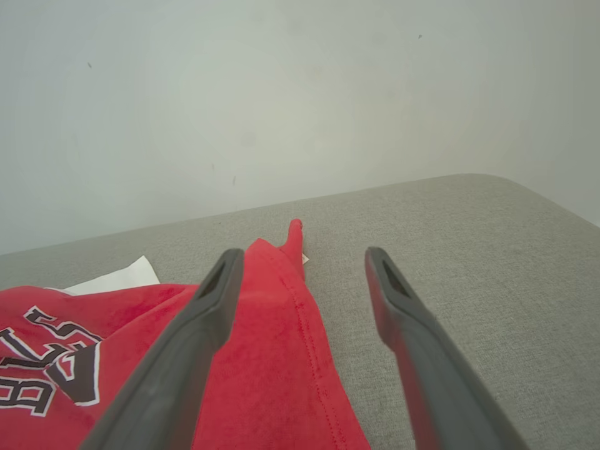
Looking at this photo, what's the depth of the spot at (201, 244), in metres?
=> 0.376 metres
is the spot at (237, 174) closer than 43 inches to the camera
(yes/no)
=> Yes
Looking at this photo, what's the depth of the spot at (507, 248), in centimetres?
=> 27.4 centimetres
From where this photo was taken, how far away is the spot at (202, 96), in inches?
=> 20.6 inches
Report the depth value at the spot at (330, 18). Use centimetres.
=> 47.5 centimetres
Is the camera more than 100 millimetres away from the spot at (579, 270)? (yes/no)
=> Yes
